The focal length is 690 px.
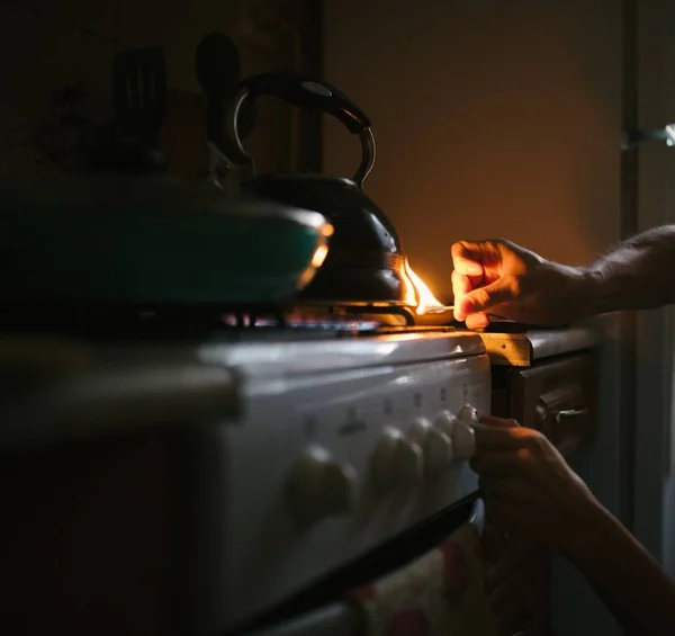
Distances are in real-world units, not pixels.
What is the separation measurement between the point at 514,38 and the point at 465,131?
7.6 inches

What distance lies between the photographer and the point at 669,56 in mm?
1245

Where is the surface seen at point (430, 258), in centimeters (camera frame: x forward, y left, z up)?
(141, -19, 12)

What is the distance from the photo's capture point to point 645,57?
1230 mm

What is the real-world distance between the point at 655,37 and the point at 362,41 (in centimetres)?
58

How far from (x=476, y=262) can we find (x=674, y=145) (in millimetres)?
569

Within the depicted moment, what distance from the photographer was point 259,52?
1.37 metres

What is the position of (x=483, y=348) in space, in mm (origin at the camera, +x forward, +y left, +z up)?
(748, -158, -33)

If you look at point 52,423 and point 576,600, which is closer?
point 52,423

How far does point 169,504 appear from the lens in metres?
0.32

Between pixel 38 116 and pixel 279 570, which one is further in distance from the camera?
pixel 38 116

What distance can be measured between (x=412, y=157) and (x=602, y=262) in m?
0.53

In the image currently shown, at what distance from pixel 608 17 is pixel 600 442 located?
30.2 inches

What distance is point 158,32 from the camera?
1.11 meters

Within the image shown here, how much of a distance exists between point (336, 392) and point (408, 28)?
1.20 m

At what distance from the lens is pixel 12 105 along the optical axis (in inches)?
34.7

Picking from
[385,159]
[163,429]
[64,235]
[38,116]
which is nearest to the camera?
[163,429]

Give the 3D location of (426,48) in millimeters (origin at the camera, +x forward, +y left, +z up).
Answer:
(1417, -184, 553)

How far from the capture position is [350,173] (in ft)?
4.85

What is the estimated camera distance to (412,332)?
64 centimetres

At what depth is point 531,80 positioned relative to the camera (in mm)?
1319

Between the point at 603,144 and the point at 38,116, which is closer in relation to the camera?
the point at 38,116

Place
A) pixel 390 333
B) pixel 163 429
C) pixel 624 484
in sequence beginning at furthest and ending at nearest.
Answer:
pixel 624 484 > pixel 390 333 > pixel 163 429
